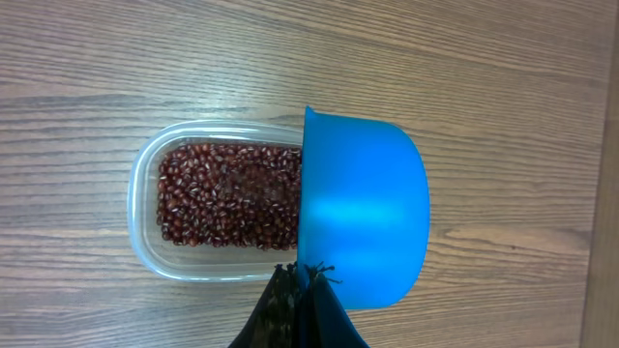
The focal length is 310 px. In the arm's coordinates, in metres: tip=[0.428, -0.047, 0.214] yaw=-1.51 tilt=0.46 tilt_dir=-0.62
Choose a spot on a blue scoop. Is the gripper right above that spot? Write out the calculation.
Blue scoop: at (364, 225)
Where the gripper would land: (242, 196)
Error right in the image ≈ 0.019 m
Error up in the image ≈ 0.017 m, ignoring height (the point only appears below the landing spot because of the viewpoint)
Image right, in the arm's axes = (cos(yaw), sin(yaw)) = (cos(-1.51), sin(-1.51)) = (0.061, -0.998)
Image up, in the arm's axes = (-sin(yaw), cos(yaw)) = (0.998, 0.061)
Move = error right * image right + error up * image up = 0.019 * (0.061, -0.998) + 0.017 * (0.998, 0.061) = (0.018, -0.018) m
Target = tip + move = (0.428, -0.047) + (0.018, -0.018) = (0.446, -0.065) m
Length of the move = sqrt(0.018^2 + (-0.018)^2) = 0.025 m
Lined up (within 0.02 m)? 0.025 >= 0.02, so no
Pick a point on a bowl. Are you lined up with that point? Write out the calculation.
Bowl: at (203, 264)
Where the gripper would land: (242, 196)
Error right in the image ≈ -0.033 m
Error up in the image ≈ -0.054 m
Image right, in the arm's axes = (cos(yaw), sin(yaw)) = (cos(-1.51), sin(-1.51)) = (0.061, -0.998)
Image up, in the arm's axes = (-sin(yaw), cos(yaw)) = (0.998, 0.061)
Move = error right * image right + error up * image up = -0.033 * (0.061, -0.998) + (-0.054) * (0.998, 0.061) = (-0.056, 0.030) m
Target = tip + move = (0.428, -0.047) + (-0.056, 0.030) = (0.372, -0.017) m
Length of the move = sqrt((-0.056)^2 + 0.030^2) = 0.064 m
Lined up (within 0.02 m)? 0.064 >= 0.02, so no
